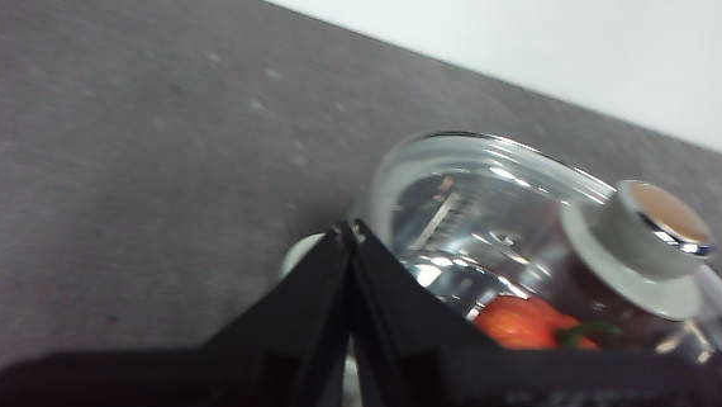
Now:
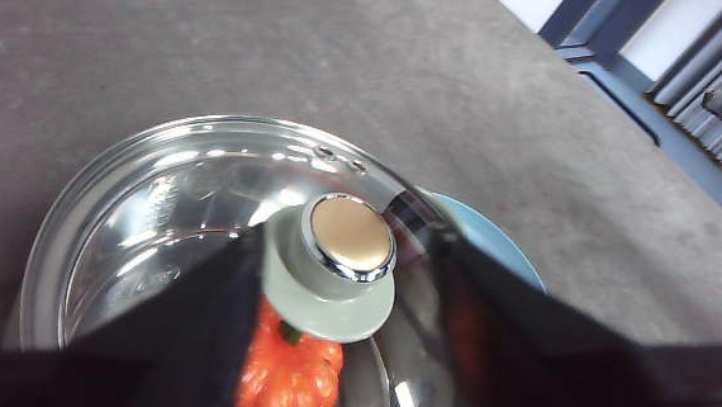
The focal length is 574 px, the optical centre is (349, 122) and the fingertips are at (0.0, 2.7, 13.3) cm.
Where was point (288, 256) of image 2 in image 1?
[598, 233]
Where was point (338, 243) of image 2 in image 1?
[659, 214]
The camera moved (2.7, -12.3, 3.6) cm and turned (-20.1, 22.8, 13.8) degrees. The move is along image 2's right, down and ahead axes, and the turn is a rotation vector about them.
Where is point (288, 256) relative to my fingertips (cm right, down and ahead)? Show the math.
Match in image 1: (598, 233)
Lens distortion: small
With the camera's turn undone = (598, 233) rotated by (20.1, -22.8, -13.8) degrees = (350, -3)
Parallax in y = -3 - 256 = -259 px
Pixels from centre = -3 - 122 = -125 px
Depth = (focal length * move down - pixels from centre * move ahead) / parallax = (574 * (-12.3) - (-125) * 3.6) / (-259) = (-7060.2 - (-450)) / (-259) = -6610.2 / (-259) = 25.5 cm
Right of the camera = (x - centre x) * depth / focal length = (288 - 349) * 25.5 / 574 = -2.7 cm
Down from the camera = (y - centre y) * depth / focal length = (256 - 122) * 25.5 / 574 = 6.0 cm
Offset = (right, down, depth) - fingertips = (-2.7, 6.0, 25.5) - (0.0, 2.7, 13.3) = (-2.7, 3.3, 12.2) cm
Between the fingers? no
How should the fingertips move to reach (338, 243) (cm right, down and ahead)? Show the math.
Match in image 1: (659, 214)
Lens distortion: small
With the camera's turn undone = (659, 214) rotated by (20.1, -22.8, -13.8) degrees = (397, -33)
Parallax in y = -33 - 243 = -276 px
Pixels from centre = -33 - 122 = -155 px
Depth = (focal length * move down - pixels from centre * move ahead) / parallax = (574 * (-12.3) - (-155) * 3.6) / (-276) = (-7060.2 - (-558)) / (-276) = -6502.2 / (-276) = 23.6 cm
Right of the camera = (x - centre x) * depth / focal length = (338 - 349) * 23.6 / 574 = -0.5 cm
Down from the camera = (y - centre y) * depth / focal length = (243 - 122) * 23.6 / 574 = 5.0 cm
Offset = (right, down, depth) - fingertips = (-0.5, 5.0, 23.6) - (0.0, 2.7, 13.3) = (-0.5, 2.3, 10.3) cm
Between the fingers? no
